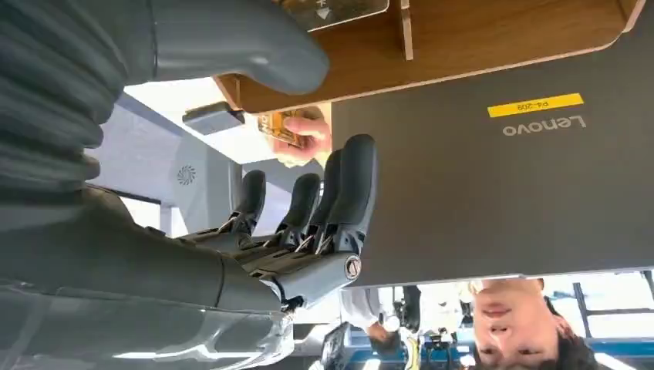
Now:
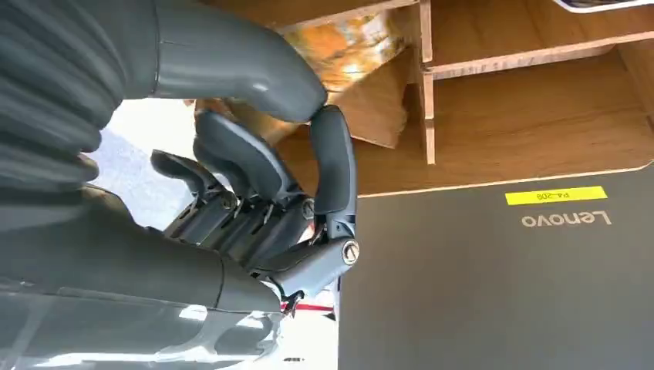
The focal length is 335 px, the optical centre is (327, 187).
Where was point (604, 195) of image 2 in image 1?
[581, 101]
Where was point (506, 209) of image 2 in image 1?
[488, 122]
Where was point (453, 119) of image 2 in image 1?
[430, 17]
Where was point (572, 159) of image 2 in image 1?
[544, 44]
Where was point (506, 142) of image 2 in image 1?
[481, 34]
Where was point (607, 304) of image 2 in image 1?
[578, 197]
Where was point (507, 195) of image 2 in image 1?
[489, 108]
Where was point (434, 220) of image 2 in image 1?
[420, 138]
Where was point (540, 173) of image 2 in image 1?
[513, 60]
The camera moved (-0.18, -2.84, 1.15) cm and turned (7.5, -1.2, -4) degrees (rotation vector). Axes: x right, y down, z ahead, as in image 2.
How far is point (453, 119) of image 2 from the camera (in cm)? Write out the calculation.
Match in image 1: (430, 17)
Lens distortion: small
Without the rotation = (430, 17) rotated by (-7.5, 1.2, 4) degrees = (442, 75)
Shift in y = 75 - 119 = -44 px
Pixels from centre = 75 - 187 = -112 px
Depth = (focal length × move down - pixels from centre × move ahead) / shift = (335 × (-2.84) - (-112) × 1.15) / (-44) = (-951.4 - (-128.8)) / (-44) = -822.6 / (-44) = 18.7 cm
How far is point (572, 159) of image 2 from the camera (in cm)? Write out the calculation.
Match in image 1: (544, 44)
Lens distortion: small
Without the rotation = (544, 44) rotated by (-7.5, 1.2, 4) degrees = (552, 107)
Shift in y = 107 - 159 = -52 px
Pixels from centre = 107 - 187 = -80 px
Depth = (focal length × move down - pixels from centre × move ahead) / shift = (335 × (-2.84) - (-80) × 1.15) / (-52) = (-951.4 - (-92)) / (-52) = -859.4 / (-52) = 16.5 cm
